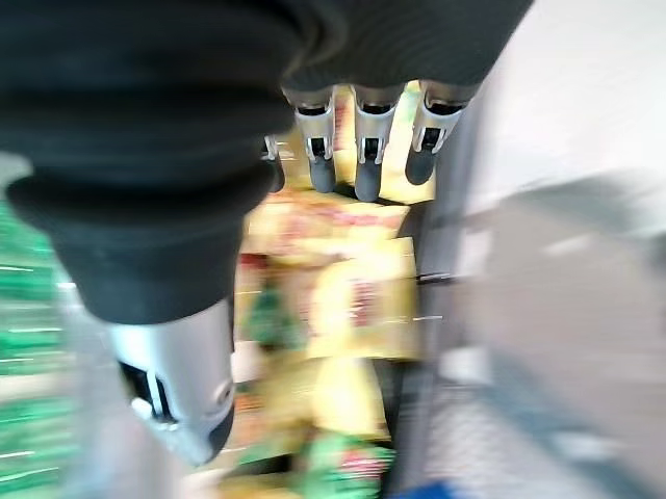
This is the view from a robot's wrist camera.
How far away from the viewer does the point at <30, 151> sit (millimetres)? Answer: 44
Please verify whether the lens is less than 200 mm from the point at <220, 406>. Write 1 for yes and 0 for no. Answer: 1
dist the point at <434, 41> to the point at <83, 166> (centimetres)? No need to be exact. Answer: 7
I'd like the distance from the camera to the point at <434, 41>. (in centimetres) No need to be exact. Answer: 7
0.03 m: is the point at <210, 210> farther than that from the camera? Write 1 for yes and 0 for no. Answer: 1
